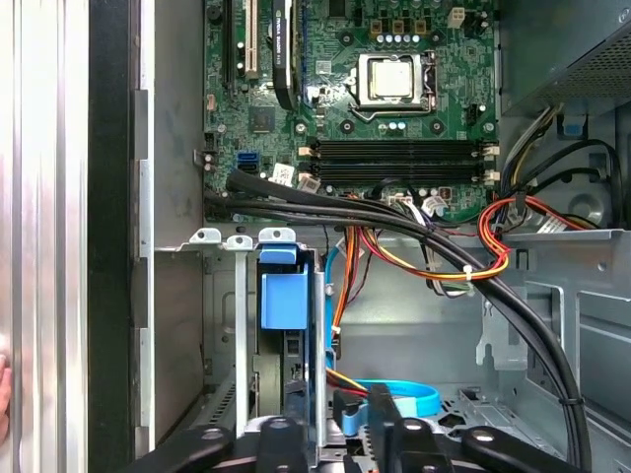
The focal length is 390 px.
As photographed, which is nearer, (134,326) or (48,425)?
(134,326)

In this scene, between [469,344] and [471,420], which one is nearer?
[471,420]

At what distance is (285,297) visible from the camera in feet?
0.604

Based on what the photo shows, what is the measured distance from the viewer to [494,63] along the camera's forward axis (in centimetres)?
32.9

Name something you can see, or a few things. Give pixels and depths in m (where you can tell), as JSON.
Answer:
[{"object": "disk", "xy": [286, 301], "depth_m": 0.184}, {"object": "cage walls", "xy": [222, 296], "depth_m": 0.337}, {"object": "blue data cable", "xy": [404, 395]}]

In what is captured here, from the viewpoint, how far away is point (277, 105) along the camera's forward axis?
32.8cm

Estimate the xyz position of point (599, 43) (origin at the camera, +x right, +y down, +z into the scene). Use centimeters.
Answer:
(16.0, -11.1, 21.7)

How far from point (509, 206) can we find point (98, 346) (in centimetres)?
30.2

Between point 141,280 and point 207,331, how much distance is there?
17.3 centimetres

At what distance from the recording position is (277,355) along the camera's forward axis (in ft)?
0.619

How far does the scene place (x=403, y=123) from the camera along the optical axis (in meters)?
0.322

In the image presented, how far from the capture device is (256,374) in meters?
0.189

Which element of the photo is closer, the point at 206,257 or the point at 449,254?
the point at 449,254

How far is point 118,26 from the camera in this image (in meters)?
0.170

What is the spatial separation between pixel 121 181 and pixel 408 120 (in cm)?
23.8

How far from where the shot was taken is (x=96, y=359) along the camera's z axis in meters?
0.168

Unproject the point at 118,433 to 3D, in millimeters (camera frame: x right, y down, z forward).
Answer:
(-86, 84, 168)

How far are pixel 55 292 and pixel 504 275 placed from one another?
383mm
